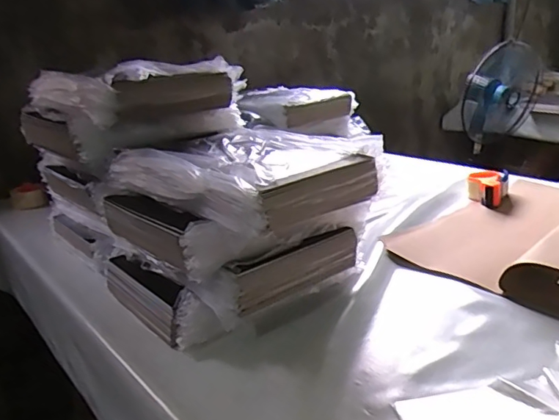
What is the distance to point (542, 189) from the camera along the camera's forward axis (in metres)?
1.301

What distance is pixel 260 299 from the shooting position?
75.2cm

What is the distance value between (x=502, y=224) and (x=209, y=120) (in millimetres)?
700

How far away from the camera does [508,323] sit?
2.533ft

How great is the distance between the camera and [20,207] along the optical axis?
1.355 m

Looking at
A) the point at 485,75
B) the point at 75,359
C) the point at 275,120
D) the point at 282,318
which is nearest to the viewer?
the point at 282,318

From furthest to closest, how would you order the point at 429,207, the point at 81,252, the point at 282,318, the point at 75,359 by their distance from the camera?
the point at 429,207, the point at 81,252, the point at 75,359, the point at 282,318

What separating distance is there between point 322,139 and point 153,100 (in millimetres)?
320

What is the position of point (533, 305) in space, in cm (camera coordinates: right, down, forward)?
(40.2, 15.0, 79.3)

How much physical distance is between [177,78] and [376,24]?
1.635 meters

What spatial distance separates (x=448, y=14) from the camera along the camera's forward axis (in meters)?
2.593

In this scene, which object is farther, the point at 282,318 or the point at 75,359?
the point at 75,359

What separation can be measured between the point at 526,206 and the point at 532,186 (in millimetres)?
151

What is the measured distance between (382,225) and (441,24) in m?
1.844

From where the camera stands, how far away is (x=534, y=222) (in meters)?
1.148

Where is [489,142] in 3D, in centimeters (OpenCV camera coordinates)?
(108.1, -34.5, 258.4)

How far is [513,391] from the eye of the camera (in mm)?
627

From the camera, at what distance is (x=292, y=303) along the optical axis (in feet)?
2.638

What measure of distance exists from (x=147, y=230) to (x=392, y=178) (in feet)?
3.139

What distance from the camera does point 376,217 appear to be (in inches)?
46.39

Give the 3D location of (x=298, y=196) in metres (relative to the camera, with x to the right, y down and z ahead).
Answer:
(0.027, -0.019, 0.700)

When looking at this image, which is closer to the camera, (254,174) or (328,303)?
(254,174)

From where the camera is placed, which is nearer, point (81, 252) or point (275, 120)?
point (81, 252)
